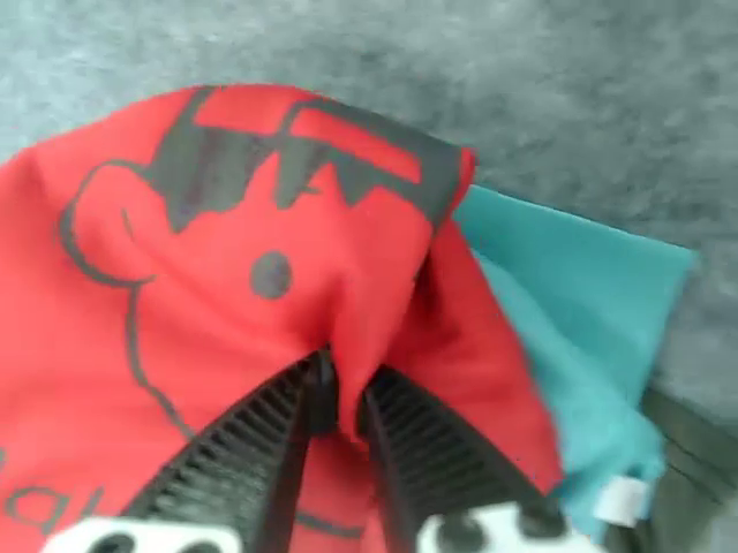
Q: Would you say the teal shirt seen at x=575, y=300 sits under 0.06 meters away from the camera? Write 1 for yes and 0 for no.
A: 0
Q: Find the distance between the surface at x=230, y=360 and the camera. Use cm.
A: Roughly 13.6 centimeters from the viewpoint.
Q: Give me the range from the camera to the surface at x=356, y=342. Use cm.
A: The surface at x=356, y=342 sits about 12.2 centimeters away.
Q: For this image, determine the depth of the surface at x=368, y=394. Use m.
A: It's about 0.114 meters away.
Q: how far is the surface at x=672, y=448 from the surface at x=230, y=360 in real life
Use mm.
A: Around 132 millimeters, point to point.
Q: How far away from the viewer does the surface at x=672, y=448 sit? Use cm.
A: 15.6 centimeters or so.
